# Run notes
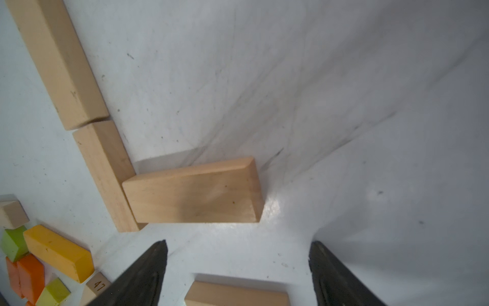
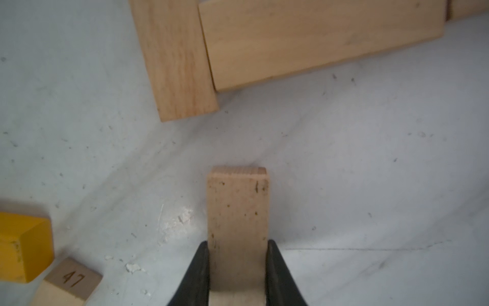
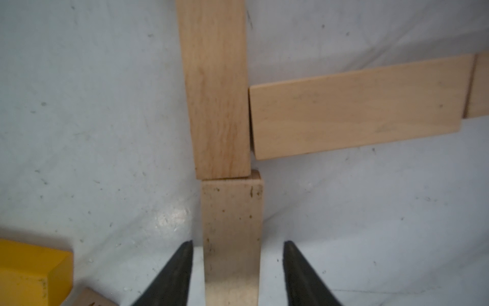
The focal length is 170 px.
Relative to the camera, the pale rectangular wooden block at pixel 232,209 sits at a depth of 8 centimetres.
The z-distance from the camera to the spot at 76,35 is 7 centimetres.
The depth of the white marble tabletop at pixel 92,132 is 8 centimetres.
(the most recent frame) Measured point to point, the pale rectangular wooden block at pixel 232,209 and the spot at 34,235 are 11 centimetres apart.
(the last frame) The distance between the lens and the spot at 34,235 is 9 centimetres.
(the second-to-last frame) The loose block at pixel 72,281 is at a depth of 10 centimetres.
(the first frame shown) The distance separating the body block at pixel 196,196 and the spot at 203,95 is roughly 5 centimetres.
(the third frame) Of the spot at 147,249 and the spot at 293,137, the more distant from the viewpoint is the spot at 147,249.
